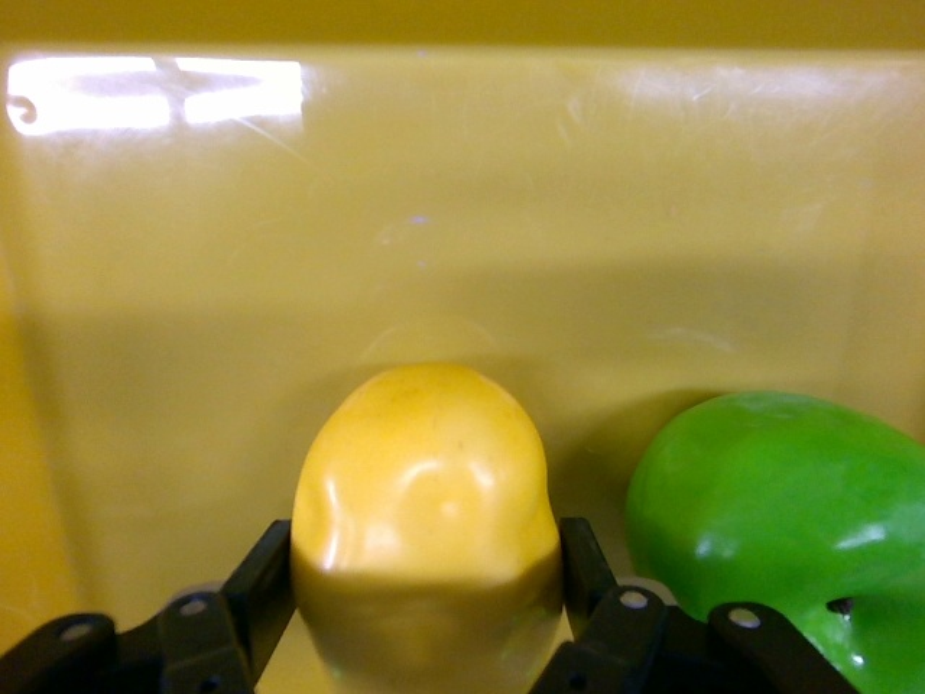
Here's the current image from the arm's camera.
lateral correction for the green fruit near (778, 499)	right
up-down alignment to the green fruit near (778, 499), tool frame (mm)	up: 32
